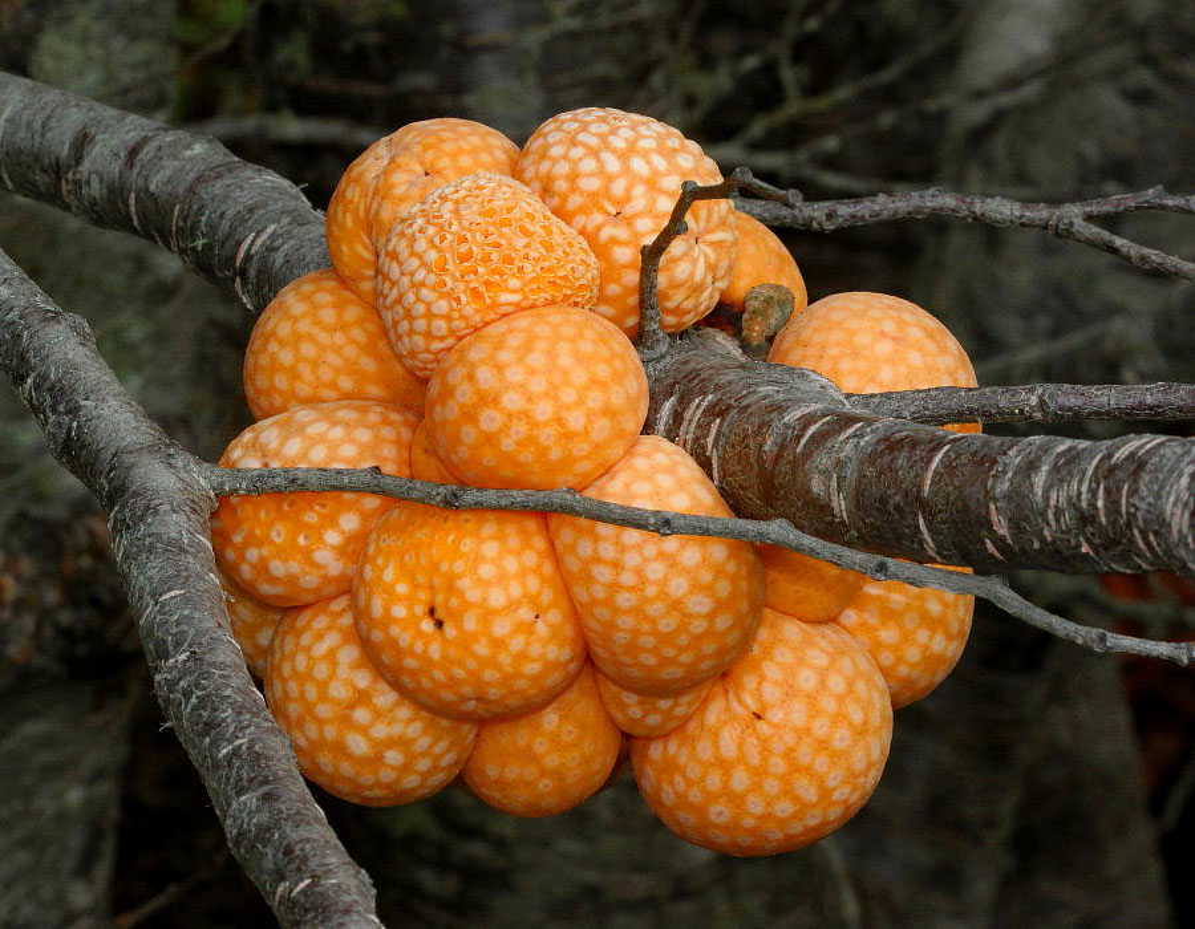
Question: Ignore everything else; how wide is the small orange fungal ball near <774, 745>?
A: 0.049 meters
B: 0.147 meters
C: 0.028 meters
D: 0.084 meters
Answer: C

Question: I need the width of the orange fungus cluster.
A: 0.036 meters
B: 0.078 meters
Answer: B

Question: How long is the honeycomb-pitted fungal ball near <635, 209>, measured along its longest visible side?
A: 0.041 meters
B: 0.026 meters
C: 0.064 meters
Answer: B

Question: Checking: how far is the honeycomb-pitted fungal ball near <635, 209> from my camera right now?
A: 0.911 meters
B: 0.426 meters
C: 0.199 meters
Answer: C

